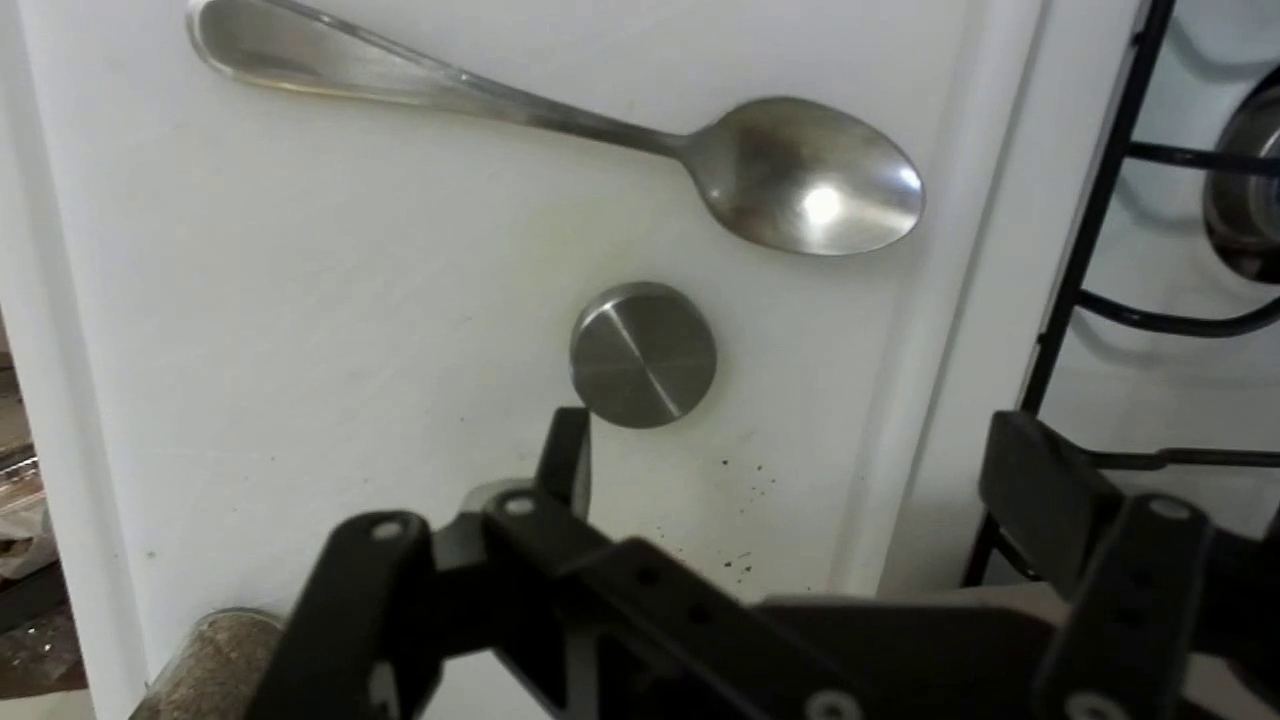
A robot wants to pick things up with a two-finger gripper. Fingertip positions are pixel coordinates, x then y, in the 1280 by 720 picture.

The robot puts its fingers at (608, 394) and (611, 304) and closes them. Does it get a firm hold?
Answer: No

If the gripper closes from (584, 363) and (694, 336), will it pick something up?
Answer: No

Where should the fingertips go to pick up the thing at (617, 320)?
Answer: [[536, 373], [742, 326]]

